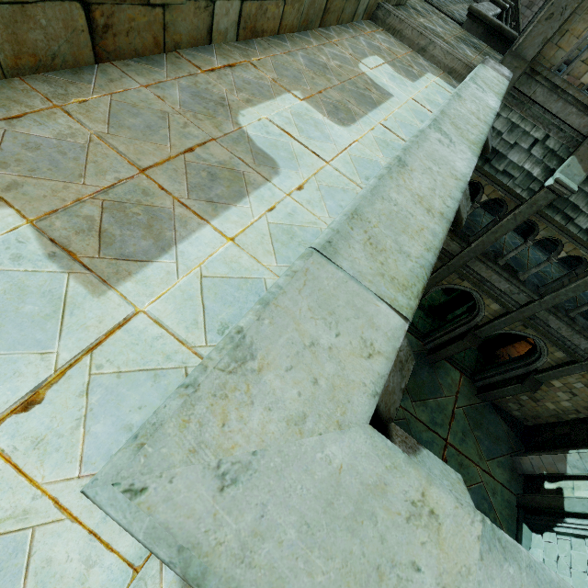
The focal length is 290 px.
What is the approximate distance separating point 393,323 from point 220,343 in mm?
1064

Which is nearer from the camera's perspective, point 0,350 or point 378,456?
point 378,456

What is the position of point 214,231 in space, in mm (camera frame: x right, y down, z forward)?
(-674, -526, 2494)

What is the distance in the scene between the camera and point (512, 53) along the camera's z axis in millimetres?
8211

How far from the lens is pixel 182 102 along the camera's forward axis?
324 centimetres

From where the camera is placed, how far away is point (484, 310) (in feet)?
41.3

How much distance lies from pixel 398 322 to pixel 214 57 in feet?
14.2

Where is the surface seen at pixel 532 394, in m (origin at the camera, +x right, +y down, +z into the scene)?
(11.19, 4.72, 13.80)

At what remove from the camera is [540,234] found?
32.4 ft

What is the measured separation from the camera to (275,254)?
258 centimetres

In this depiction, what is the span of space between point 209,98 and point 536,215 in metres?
10.8

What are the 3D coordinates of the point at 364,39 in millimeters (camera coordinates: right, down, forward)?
(1606, -5805, 6719)

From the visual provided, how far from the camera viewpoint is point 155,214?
2.38 metres

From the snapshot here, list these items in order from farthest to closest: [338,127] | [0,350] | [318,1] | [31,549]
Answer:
1. [318,1]
2. [338,127]
3. [0,350]
4. [31,549]

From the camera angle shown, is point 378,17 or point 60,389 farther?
point 378,17

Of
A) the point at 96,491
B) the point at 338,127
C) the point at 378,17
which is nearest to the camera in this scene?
the point at 96,491

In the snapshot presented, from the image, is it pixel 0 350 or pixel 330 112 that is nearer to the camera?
pixel 0 350

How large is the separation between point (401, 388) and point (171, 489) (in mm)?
1885

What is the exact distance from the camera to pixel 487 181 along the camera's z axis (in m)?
9.68

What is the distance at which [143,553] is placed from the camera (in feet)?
4.53

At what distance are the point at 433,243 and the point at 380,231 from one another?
20.0 inches

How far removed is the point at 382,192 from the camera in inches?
101

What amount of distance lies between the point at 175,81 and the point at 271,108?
3.79 ft
